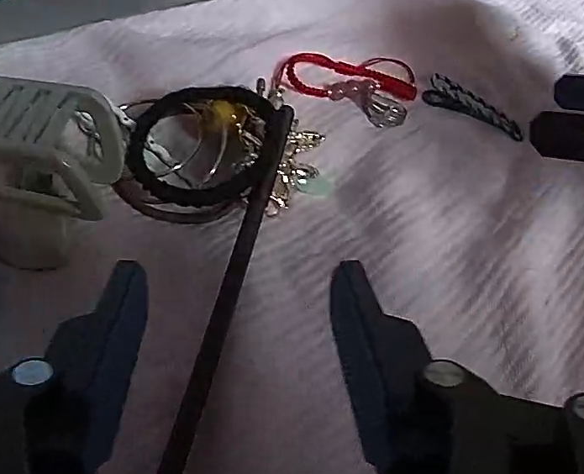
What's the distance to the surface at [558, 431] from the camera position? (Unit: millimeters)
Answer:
74
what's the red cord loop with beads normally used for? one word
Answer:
Adornment
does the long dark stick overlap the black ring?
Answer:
Yes, near its top end.
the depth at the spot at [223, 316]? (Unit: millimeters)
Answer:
146
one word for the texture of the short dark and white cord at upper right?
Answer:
Braided
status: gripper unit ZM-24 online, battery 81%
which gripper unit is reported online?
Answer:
The unit online is ZM-24.
